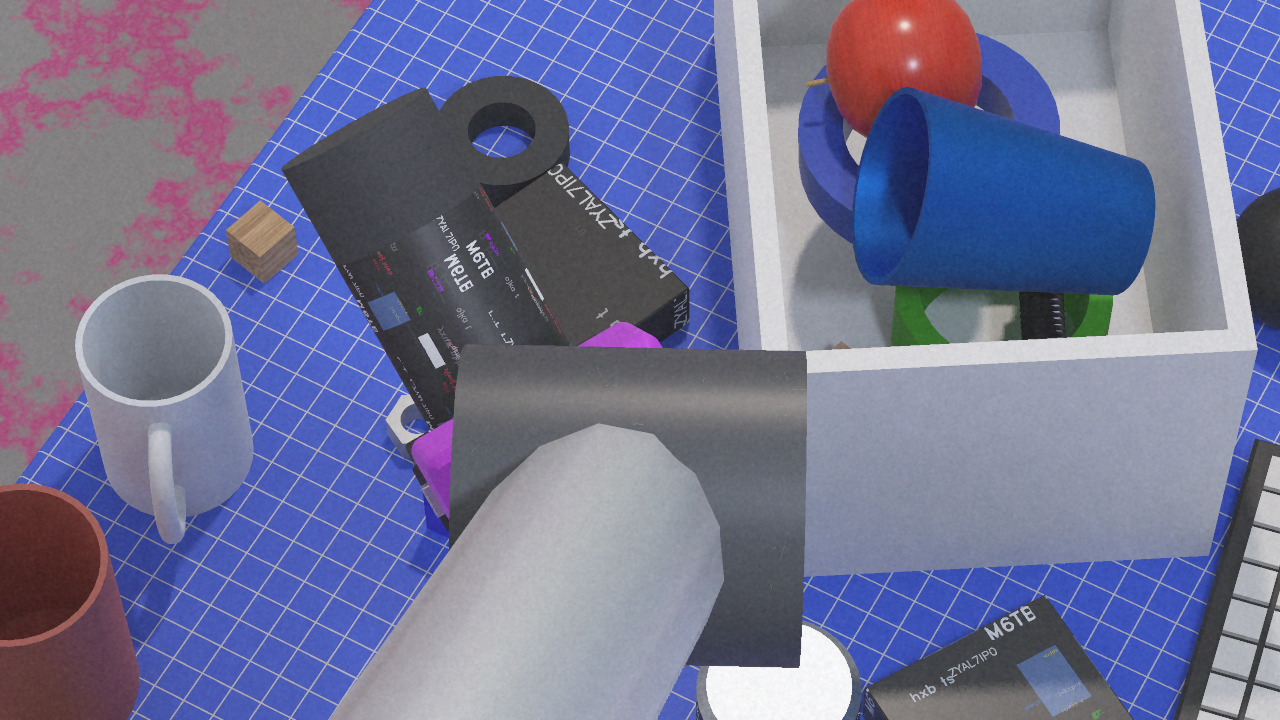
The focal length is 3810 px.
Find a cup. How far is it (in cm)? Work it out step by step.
Position in the image: (994, 204)
Edge pixels: (855, 184), (1154, 197)
Size in the image = √((1154 − 855)² + (197 − 184)²) = 299 px
Real size ≈ 12.9 cm
Depth = focal length × real size / size in the image = 3810 × 12.9 / 299 = 164.4 cm
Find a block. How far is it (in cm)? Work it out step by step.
Position in the image: (262, 242)
Edge pixels: (240, 217), (284, 266)
Size in the image = √((284 − 240)² + (266 − 217)²) = 66 px
Real size ≈ 3.1 cm
Depth = focal length × real size / size in the image = 3810 × 3.1 / 66 = 179.0 cm
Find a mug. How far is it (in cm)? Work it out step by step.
Position in the image: (159, 361)
Edge pixels: (138, 277), (197, 513)
Size in the image = √((197 − 138)² + (513 − 277)²) = 243 px
Real size ≈ 11.3 cm
Depth = focal length × real size / size in the image = 3810 × 11.3 / 243 = 177.2 cm
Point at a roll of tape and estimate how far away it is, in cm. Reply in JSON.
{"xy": [515, 111], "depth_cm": 180.2}
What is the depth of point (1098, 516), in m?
1.651
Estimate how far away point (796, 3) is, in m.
1.806
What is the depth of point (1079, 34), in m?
1.836
